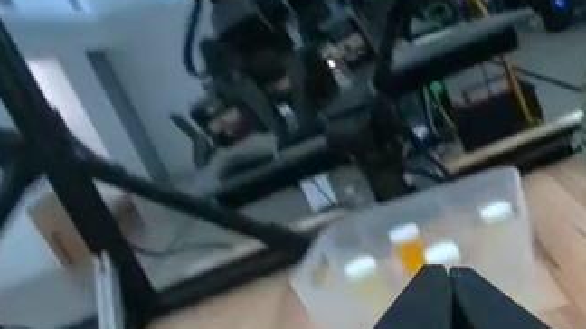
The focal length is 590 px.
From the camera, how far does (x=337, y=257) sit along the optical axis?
54.4cm

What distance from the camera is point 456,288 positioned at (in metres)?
0.09

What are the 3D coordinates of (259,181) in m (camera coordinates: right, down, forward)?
(-0.058, 0.033, 1.126)

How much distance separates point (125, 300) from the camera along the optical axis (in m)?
0.78

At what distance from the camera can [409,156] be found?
747 millimetres

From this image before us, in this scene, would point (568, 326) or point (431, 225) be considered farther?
point (431, 225)

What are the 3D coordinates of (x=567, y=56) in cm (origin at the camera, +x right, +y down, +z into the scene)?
(221.5, -88.2, 447.2)

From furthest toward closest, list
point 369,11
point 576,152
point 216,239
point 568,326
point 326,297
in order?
point 216,239 > point 369,11 > point 576,152 > point 326,297 > point 568,326

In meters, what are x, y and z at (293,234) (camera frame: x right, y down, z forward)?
(0.004, 0.090, 0.760)

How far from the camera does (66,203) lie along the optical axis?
0.76m

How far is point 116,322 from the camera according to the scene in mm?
731

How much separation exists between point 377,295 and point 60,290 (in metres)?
3.92

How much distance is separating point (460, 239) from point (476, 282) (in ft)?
1.26

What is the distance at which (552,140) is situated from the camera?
0.73 m

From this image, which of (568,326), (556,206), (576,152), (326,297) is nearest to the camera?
(568,326)

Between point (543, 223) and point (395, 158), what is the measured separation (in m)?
0.23

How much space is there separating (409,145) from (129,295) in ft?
1.33

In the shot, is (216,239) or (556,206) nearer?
(556,206)

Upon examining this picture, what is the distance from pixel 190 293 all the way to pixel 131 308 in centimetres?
7.4

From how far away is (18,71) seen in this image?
733 mm

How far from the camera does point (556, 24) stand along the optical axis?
462.3 cm

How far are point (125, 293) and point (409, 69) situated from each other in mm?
689

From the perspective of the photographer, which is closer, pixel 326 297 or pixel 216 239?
pixel 326 297
